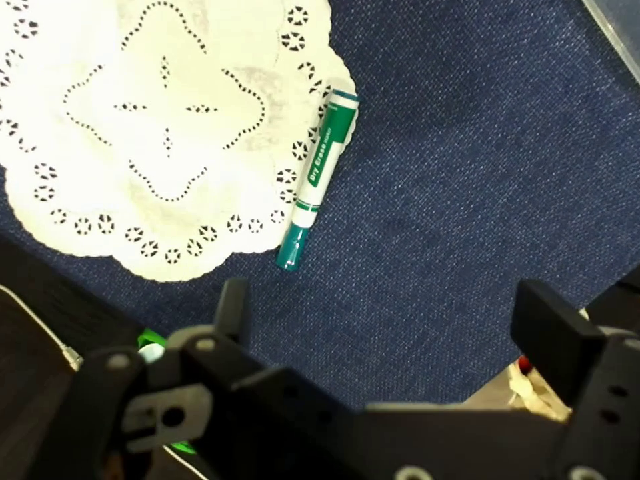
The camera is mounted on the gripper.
### Compared with the spot at [137, 135], is the spot at [335, 386] farther from the camera? Reply YES or NO.
YES

### What's the distance from my viewpoint to the green dry-erase marker at [319, 180]?
0.336 metres

### the table at [457, 174] further than 0.18 metres from cam
Reply YES or NO.
YES

### Report the depth value at the spot at [323, 65].
0.325 metres

